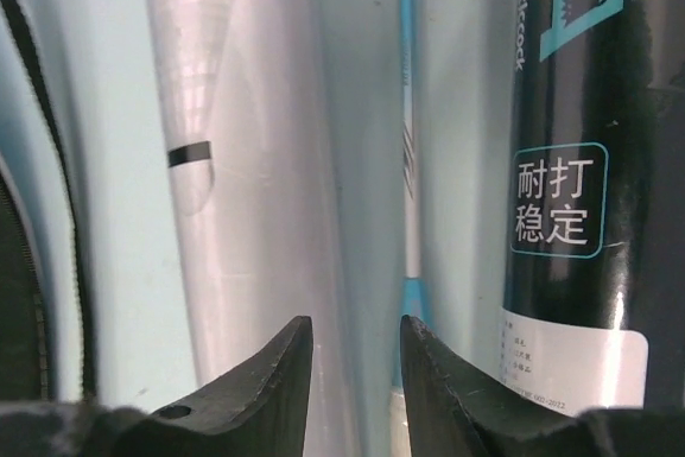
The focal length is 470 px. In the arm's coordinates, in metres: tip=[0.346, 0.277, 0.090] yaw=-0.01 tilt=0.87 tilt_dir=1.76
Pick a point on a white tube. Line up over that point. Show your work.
White tube: pixel (241, 90)
Spot straight below the gripper: (391, 304)
Offset right in the picture ≈ -0.039 m
Offset up in the picture ≈ 0.079 m
Picture right, in the arm's axes = (cos(yaw), sin(yaw)) = (cos(-0.01), sin(-0.01)) = (1.000, -0.010)
Picture up, in the arm's axes = (-sin(yaw), cos(yaw)) = (0.010, 1.000)
Move = offset right · picture right + offset up · picture up = -0.039 · (1.000, -0.010) + 0.079 · (0.010, 1.000) = (-0.038, 0.079) m
Target = tip + move = (0.346, 0.277) + (-0.038, 0.079) = (0.308, 0.356) m
Length of the move = √((-0.038)² + 0.079²) = 0.088 m
Lined up before moving (within 0.02 m)? 0.088 ≥ 0.02, so no
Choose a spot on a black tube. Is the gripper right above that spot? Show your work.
Black tube: pixel (621, 67)
Spot straight below the gripper: (391, 304)
Offset right in the picture ≈ 0.077 m
Offset up in the picture ≈ 0.076 m
Picture right, in the arm's axes = (cos(yaw), sin(yaw)) = (cos(-0.01), sin(-0.01)) = (1.000, -0.010)
Picture up, in the arm's axes = (-sin(yaw), cos(yaw)) = (0.010, 1.000)
Move = offset right · picture right + offset up · picture up = 0.077 · (1.000, -0.010) + 0.076 · (0.010, 1.000) = (0.078, 0.075) m
Target = tip + move = (0.346, 0.277) + (0.078, 0.075) = (0.424, 0.352) m
Length of the move = √(0.078² + 0.075²) = 0.108 m
Lined up (within 0.02 m)? 0.108 ≥ 0.02, so no
